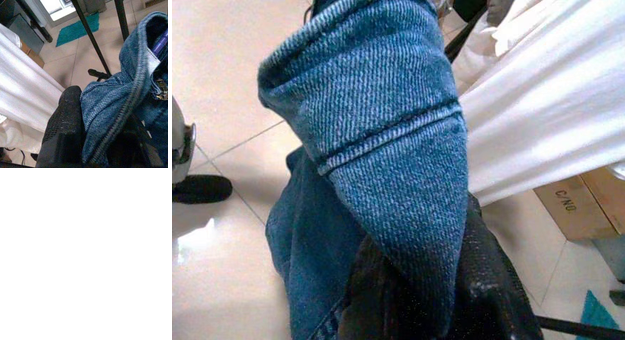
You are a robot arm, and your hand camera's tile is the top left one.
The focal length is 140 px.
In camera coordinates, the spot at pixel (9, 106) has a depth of 384 mm.
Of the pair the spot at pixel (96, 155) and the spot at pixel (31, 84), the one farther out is the spot at pixel (31, 84).
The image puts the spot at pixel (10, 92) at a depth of 419 mm.
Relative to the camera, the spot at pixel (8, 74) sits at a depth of 439 mm.
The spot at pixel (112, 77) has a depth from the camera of 79 mm.
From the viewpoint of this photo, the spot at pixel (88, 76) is 1010 mm away.
